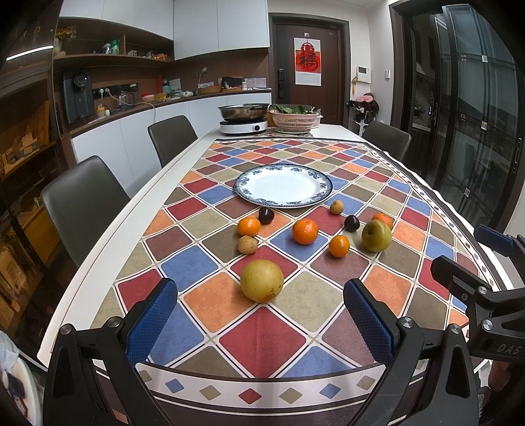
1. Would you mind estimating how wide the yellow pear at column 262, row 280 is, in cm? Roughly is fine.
about 5cm
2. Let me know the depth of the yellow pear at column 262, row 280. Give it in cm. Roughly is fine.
about 20cm
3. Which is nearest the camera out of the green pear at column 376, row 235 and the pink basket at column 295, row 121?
the green pear
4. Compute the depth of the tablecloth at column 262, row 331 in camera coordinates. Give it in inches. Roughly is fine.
about 8in
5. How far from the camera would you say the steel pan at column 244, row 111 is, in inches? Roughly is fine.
about 33in
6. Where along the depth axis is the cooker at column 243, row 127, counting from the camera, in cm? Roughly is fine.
about 87cm
